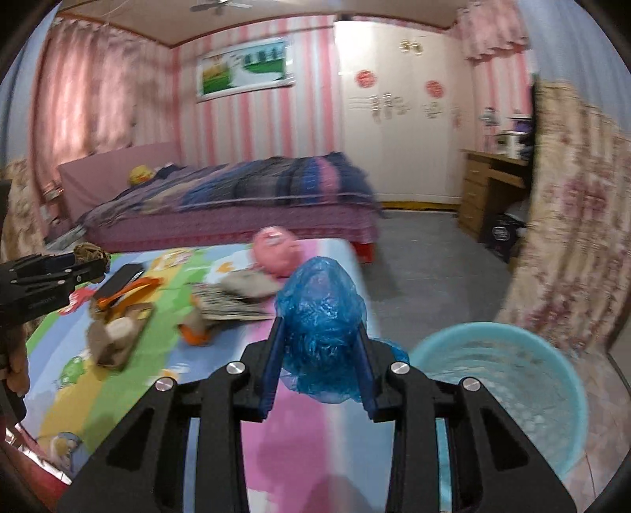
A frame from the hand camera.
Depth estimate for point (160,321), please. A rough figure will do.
Point (160,321) sits about 32 centimeters away.

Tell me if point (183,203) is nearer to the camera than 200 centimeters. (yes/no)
Yes

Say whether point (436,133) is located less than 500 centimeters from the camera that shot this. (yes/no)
Yes

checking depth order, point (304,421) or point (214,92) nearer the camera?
Point (304,421) is in front.

